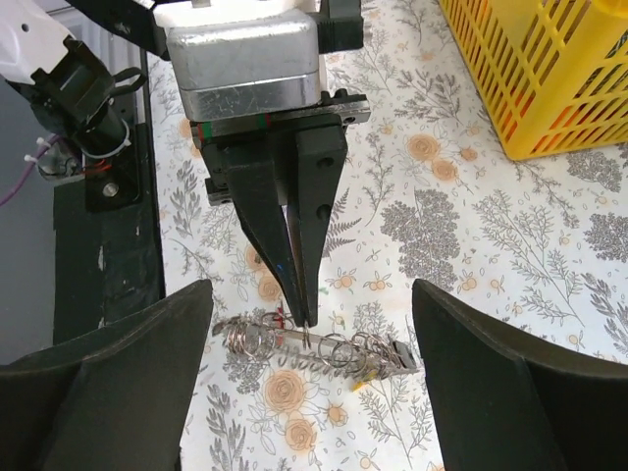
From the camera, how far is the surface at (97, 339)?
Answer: 8.7 cm
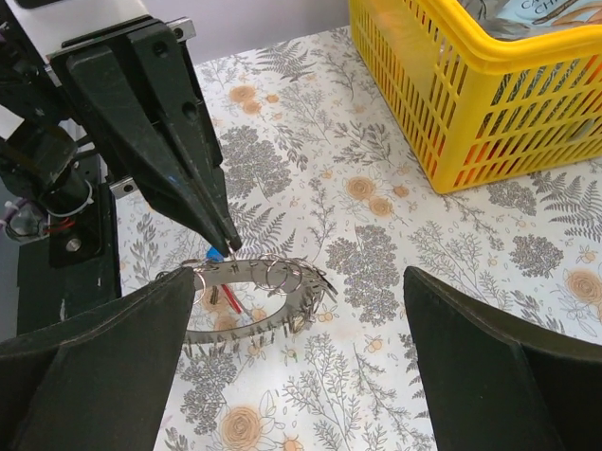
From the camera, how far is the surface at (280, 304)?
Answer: 43.4 cm
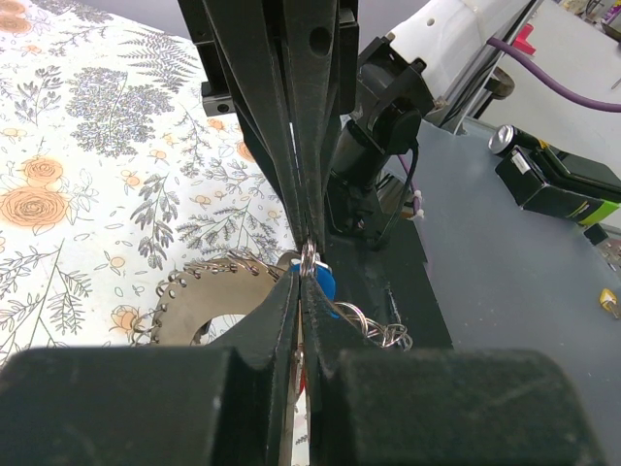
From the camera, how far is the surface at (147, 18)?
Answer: 54.7 cm
